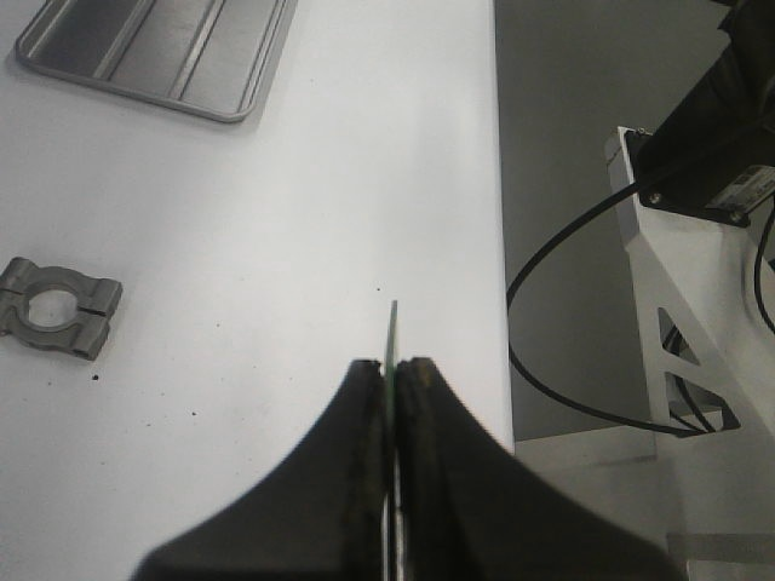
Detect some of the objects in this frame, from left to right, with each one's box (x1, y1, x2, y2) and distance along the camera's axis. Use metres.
gray metal clamp: [0, 258, 122, 361]; 0.278 m
gray divided tray: [16, 0, 295, 122]; 0.419 m

